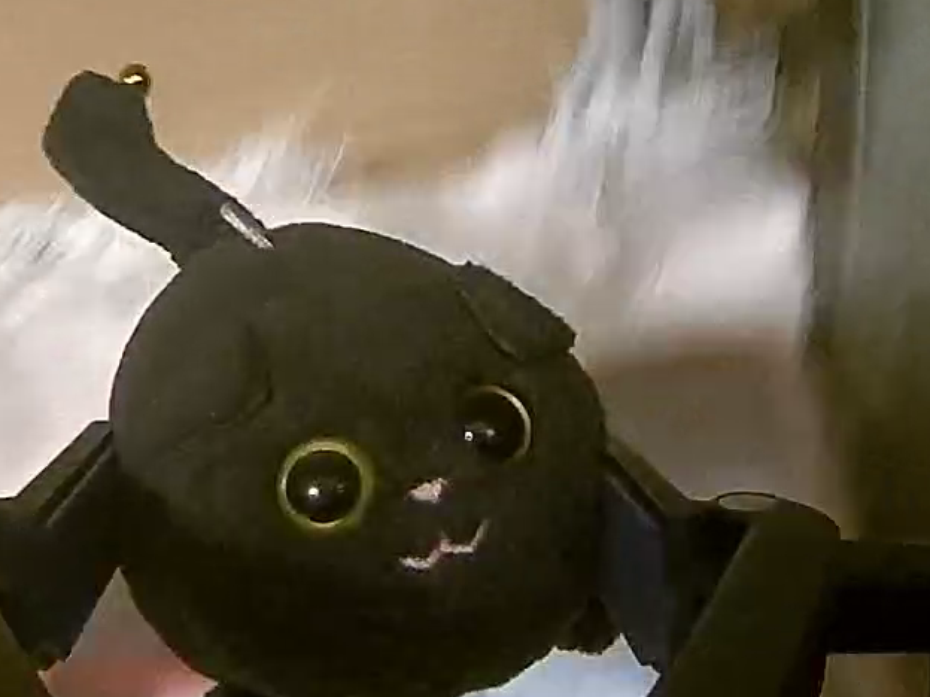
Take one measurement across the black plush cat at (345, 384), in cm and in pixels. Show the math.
True span ≈ 5.0 cm
Opposite edges: (112, 428), (570, 343)
Apparent span = √((570 - 112)² + (428 - 343)²) = 466 px
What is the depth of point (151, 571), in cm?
11.2
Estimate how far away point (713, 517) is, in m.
0.10
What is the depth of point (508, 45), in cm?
30.2
